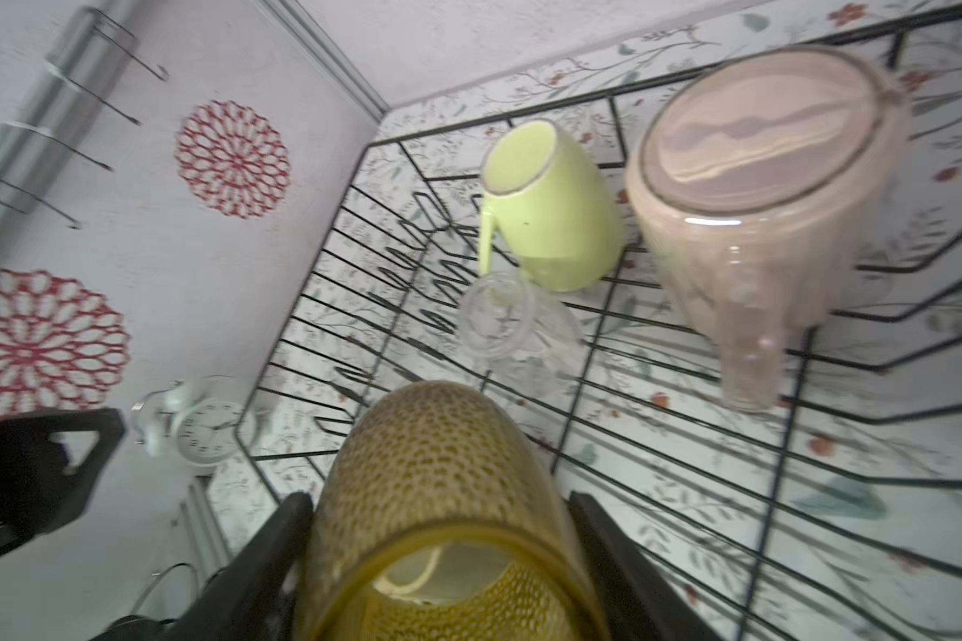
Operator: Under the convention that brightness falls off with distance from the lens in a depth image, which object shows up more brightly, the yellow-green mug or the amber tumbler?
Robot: the amber tumbler
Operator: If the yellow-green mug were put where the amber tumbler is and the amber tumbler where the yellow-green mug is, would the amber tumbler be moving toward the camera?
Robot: no
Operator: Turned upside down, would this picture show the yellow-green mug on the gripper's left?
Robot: yes
